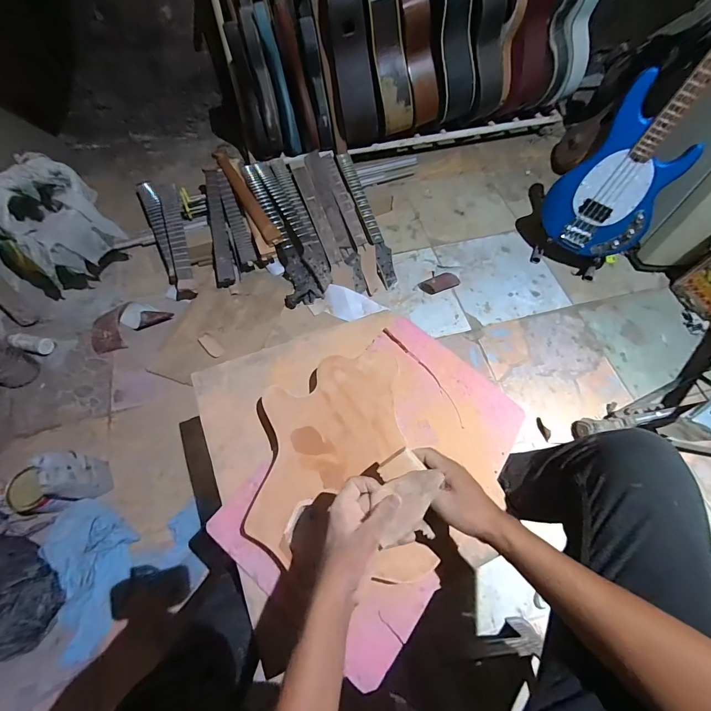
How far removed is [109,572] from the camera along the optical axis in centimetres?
87.0

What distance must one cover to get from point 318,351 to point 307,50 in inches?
47.82

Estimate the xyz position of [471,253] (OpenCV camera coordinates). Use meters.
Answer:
(0.450, -0.394, 1.368)

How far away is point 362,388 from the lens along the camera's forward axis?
645 mm

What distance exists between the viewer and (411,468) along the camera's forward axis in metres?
0.466

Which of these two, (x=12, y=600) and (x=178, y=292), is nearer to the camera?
(x=12, y=600)

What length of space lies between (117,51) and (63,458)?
1.617 metres

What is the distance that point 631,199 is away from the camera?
1.102m

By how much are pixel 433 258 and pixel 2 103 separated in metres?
1.797

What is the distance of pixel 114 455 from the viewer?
102.7 cm

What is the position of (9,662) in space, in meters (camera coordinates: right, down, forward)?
(-0.785, 0.697, 0.803)

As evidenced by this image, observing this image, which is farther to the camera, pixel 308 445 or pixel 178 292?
pixel 178 292

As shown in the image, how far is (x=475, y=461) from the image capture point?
0.629m

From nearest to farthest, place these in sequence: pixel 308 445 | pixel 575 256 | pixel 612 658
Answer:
1. pixel 612 658
2. pixel 308 445
3. pixel 575 256

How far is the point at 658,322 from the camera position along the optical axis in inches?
49.64

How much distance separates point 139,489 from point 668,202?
1.857 m

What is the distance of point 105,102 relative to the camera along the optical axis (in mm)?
1519

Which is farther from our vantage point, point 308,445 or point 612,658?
point 308,445

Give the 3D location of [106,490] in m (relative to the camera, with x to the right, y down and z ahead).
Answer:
(-0.674, 0.365, 0.959)

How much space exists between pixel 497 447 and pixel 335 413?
0.990ft

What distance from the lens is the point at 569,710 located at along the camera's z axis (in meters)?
0.359

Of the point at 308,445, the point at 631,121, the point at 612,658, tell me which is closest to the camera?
the point at 612,658

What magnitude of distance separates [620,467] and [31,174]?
1592mm
